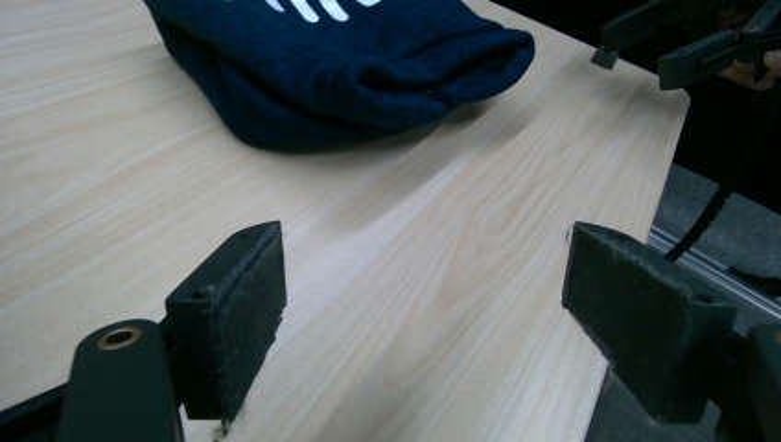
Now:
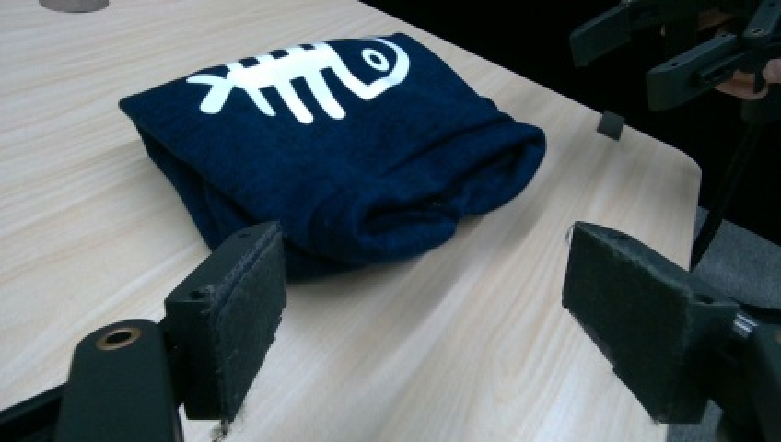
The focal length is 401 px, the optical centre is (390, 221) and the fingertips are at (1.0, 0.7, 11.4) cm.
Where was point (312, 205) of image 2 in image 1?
[317, 69]
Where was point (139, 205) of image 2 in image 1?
[160, 91]
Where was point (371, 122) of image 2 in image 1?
[371, 24]
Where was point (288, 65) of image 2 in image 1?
out of view
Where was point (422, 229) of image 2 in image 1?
[416, 99]
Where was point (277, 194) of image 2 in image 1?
[285, 62]
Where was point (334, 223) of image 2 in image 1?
[335, 76]
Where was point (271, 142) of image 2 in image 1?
[281, 27]
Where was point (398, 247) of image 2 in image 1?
[393, 104]
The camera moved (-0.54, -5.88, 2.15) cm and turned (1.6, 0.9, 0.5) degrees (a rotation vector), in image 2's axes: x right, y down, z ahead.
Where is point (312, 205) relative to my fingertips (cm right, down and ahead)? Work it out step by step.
Match in image 1: (317, 69)
Lens distortion: small
Without the rotation = (317, 69) rotated by (-1.6, -0.9, -0.5) degrees = (310, 82)
Shift in y = 82 - 205 = -123 px
Pixels from centre = 82 - 221 = -139 px
Depth = (focal length * move down - pixels from centre * move ahead) / shift = (401 * (-5.88) - (-139) * 2.15) / (-123) = (-2357.88 - (-298.85)) / (-123) = -2059.03 / (-123) = 16.7 cm
Right of the camera = (x - centre x) * depth / focal length = (312 - 390) * 16.7 / 401 = -3.2 cm
Down from the camera = (y - centre y) * depth / focal length = (205 - 221) * 16.7 / 401 = -0.7 cm
Offset = (right, down, depth) - fingertips = (-3.2, -0.7, 16.7) - (1.0, 0.7, 11.4) = (-4.2, -1.4, 5.3) cm
Would the fingertips close on that exact spot? no
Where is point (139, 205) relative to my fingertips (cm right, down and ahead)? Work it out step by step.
Match in image 1: (160, 91)
Lens distortion: small
Without the rotation = (160, 91) rotated by (-1.6, -0.9, -0.5) degrees = (152, 104)
Shift in y = 104 - 205 = -101 px
Pixels from centre = 104 - 221 = -117 px
Depth = (focal length * move down - pixels from centre * move ahead) / shift = (401 * (-5.88) - (-117) * 2.15) / (-101) = (-2357.88 - (-251.55)) / (-101) = -2106.33 / (-101) = 20.9 cm
Right of the camera = (x - centre x) * depth / focal length = (139 - 390) * 20.9 / 401 = -13.1 cm
Down from the camera = (y - centre y) * depth / focal length = (205 - 221) * 20.9 / 401 = -0.8 cm
Offset = (right, down, depth) - fingertips = (-13.1, -0.8, 20.9) - (1.0, 0.7, 11.4) = (-14.1, -1.5, 9.5) cm
Would the fingertips close on that exact spot? no
